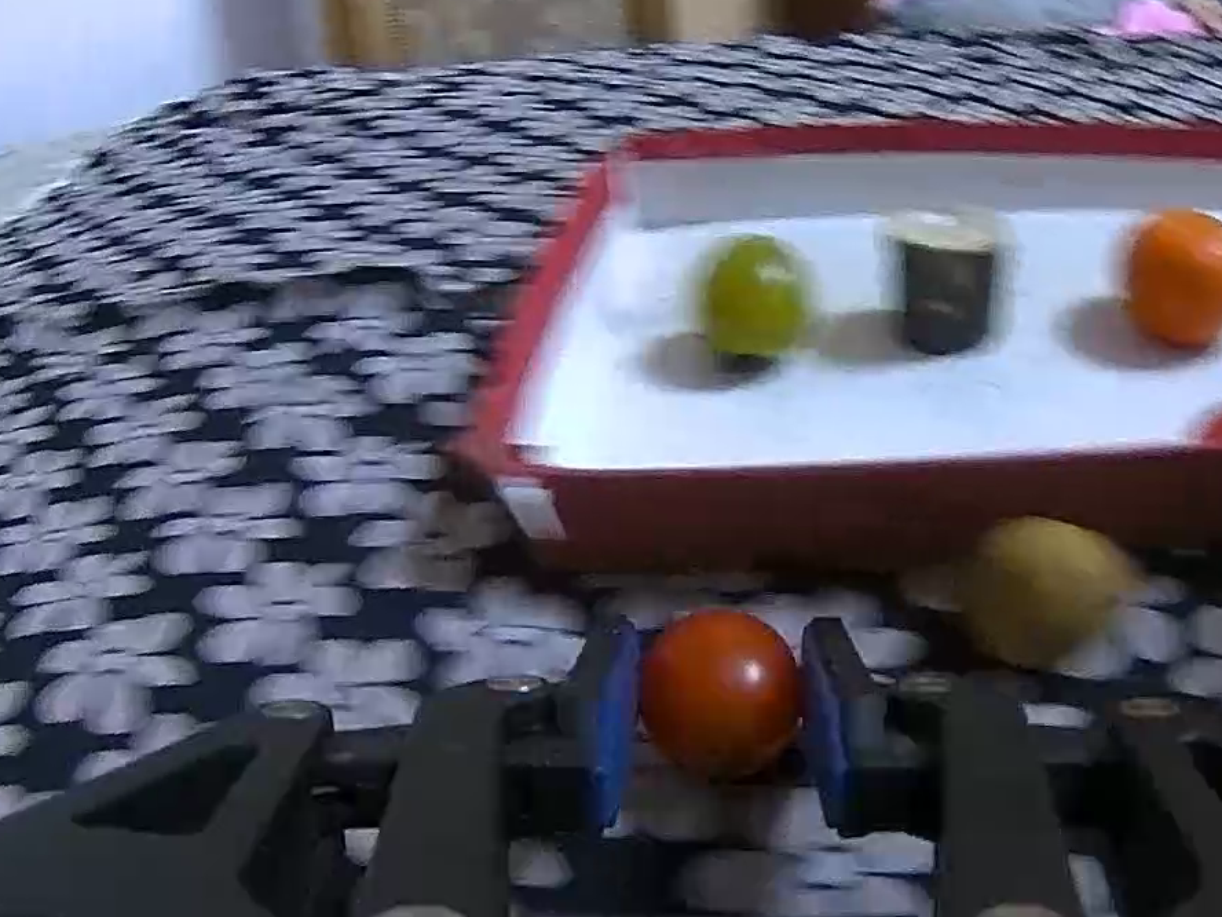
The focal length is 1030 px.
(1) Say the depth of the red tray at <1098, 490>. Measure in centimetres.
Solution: 19.5 cm.
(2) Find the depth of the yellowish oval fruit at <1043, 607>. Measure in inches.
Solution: 6.7 in.
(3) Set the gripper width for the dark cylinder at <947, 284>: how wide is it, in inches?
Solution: 1.2 in.
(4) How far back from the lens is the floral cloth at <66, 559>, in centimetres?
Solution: 22.2 cm.
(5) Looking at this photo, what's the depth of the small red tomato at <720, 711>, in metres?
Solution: 0.133 m.
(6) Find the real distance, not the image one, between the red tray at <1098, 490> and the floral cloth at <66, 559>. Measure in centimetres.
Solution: 24.6 cm.
